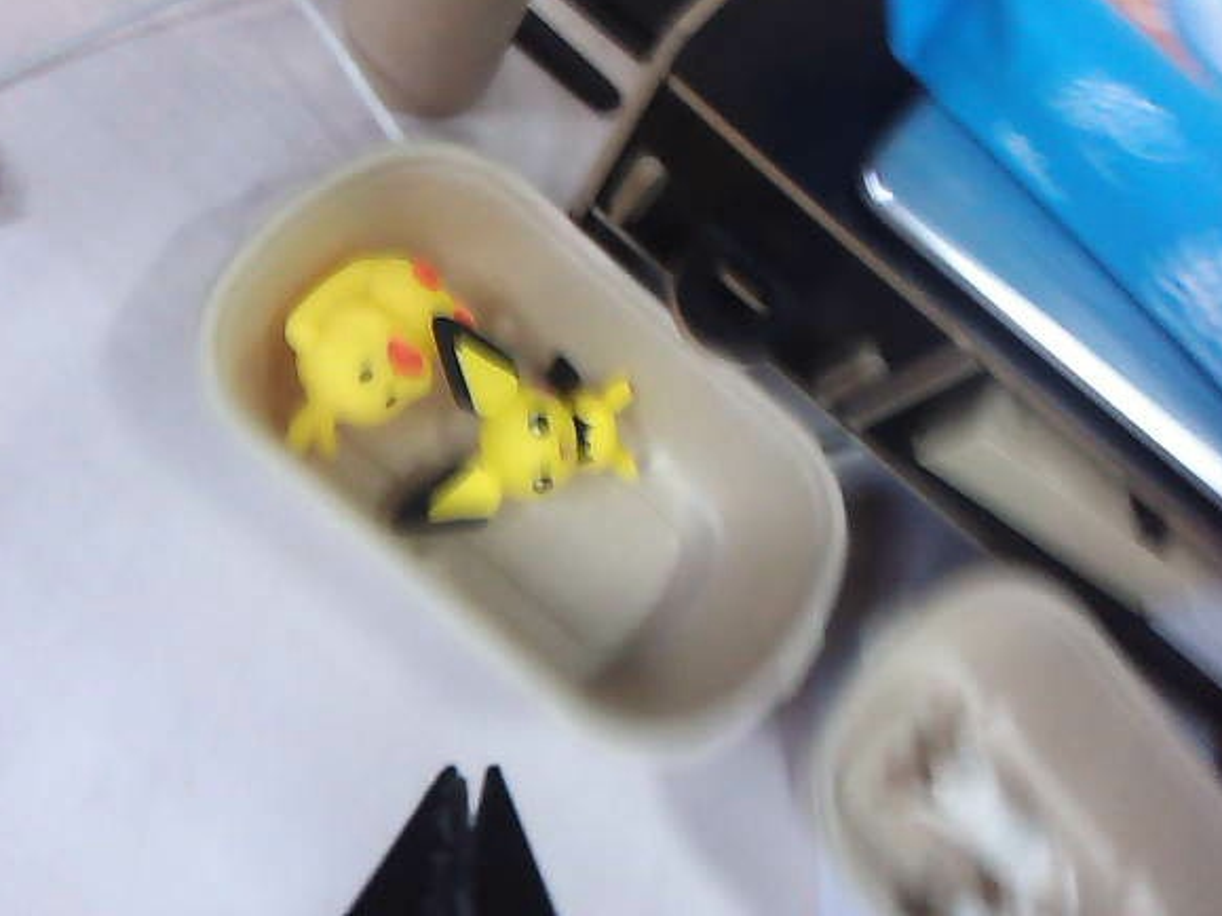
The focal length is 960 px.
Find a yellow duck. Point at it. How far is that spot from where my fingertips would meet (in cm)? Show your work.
Where the fingertips would meet: pixel (477, 780), depth ≈ 9.6 cm
Yellow duck: pixel (359, 334), depth ≈ 26.2 cm
Ahead = object depth - fingertip depth = 26.2 - 9.6 = 16.6 cm
Right of the fingertips ≈ -4.8 cm
Down from the fingertips ≈ -5.7 cm
Straight-line distance = √(ahead² + right² + down²) = √(16.6² + (-4.8)² + (-5.7)²) = 18.2 cm
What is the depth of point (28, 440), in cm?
27.1
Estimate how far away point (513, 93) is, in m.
0.35
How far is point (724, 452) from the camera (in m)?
0.30
